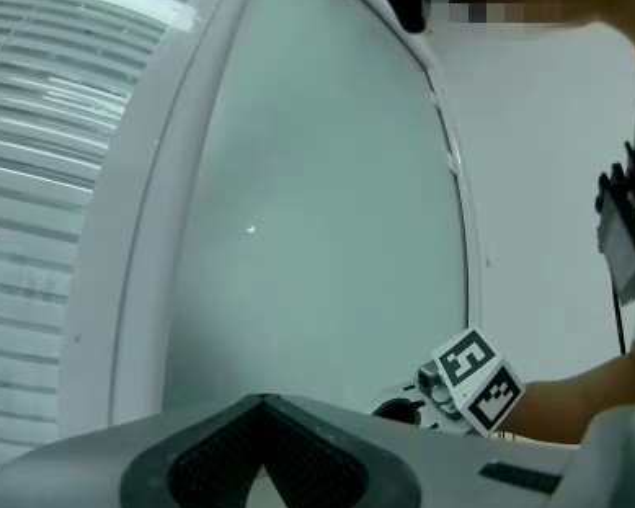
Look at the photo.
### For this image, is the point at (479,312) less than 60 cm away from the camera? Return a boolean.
false

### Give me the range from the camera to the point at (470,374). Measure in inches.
9.2 in

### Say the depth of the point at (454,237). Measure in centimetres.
86.8 cm

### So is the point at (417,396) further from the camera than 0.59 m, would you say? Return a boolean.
false

